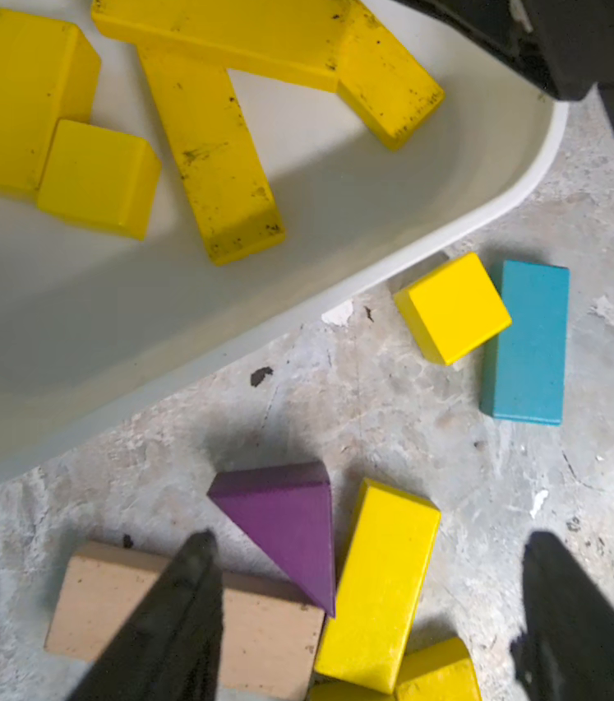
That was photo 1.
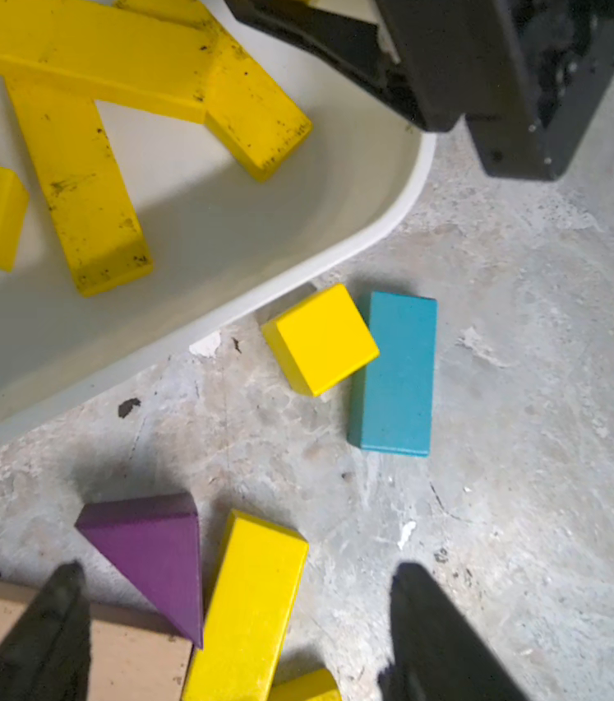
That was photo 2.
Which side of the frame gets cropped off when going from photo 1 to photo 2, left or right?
left
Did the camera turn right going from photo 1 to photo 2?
yes
